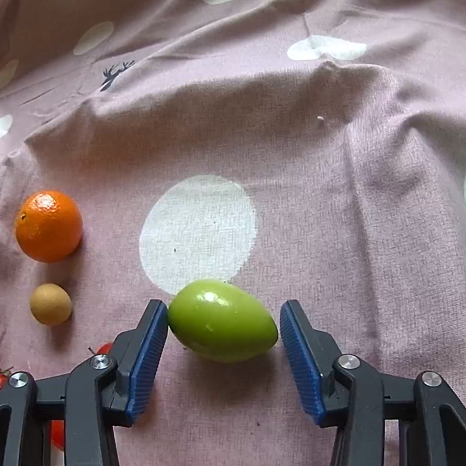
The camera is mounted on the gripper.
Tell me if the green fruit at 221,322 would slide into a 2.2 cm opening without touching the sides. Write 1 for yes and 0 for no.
0

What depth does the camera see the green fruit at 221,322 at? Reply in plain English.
The depth at the green fruit at 221,322 is 10.7 cm.

